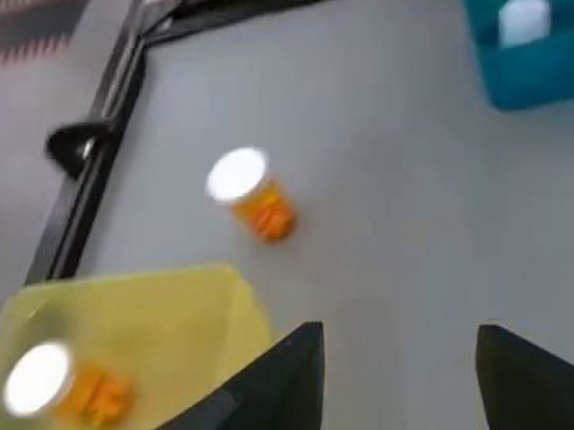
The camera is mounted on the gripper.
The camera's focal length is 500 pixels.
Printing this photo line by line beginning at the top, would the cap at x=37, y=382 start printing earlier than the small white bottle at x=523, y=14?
No.
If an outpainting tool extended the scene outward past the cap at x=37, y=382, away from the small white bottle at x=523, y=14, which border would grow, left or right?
Left.
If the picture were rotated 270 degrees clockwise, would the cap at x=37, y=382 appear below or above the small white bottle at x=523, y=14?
Below.
